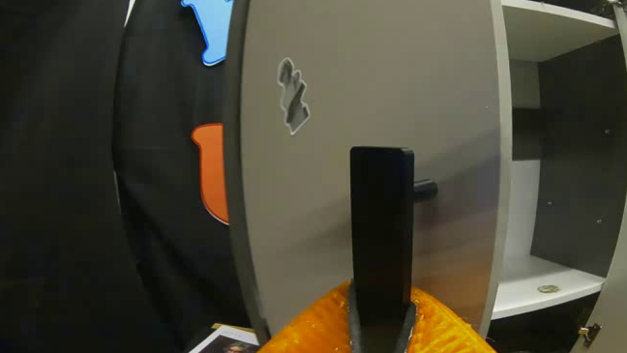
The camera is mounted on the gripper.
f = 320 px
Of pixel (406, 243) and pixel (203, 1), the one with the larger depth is pixel (203, 1).
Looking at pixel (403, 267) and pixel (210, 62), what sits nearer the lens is pixel (403, 267).
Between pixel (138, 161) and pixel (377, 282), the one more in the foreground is pixel (377, 282).
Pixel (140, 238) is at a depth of 607mm.
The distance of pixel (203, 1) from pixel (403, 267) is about 719mm.
